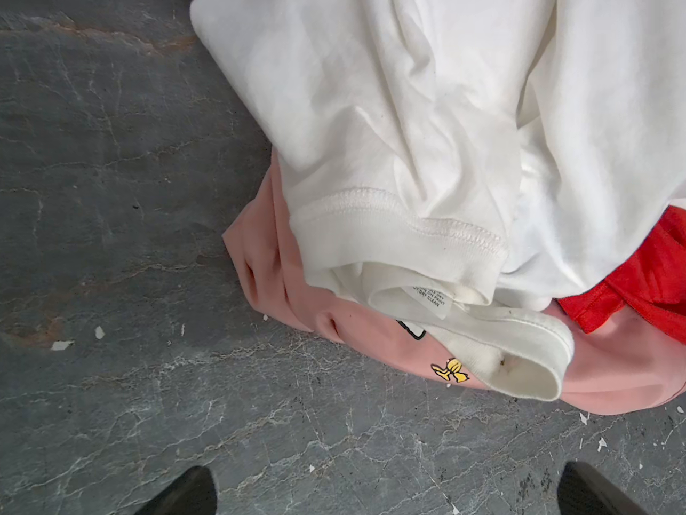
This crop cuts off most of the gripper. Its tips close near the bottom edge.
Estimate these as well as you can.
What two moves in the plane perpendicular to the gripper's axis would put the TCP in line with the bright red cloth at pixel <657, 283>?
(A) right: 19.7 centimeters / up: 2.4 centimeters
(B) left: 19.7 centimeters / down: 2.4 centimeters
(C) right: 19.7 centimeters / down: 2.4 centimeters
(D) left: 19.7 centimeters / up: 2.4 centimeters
C
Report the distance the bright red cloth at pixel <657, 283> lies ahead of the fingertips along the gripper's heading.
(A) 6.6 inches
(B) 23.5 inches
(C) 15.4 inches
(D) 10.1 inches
A
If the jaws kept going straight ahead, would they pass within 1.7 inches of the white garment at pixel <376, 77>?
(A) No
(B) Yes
A
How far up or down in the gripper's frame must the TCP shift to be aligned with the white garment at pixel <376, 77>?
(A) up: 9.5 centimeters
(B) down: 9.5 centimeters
A
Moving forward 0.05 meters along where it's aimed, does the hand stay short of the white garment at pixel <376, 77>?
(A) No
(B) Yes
B
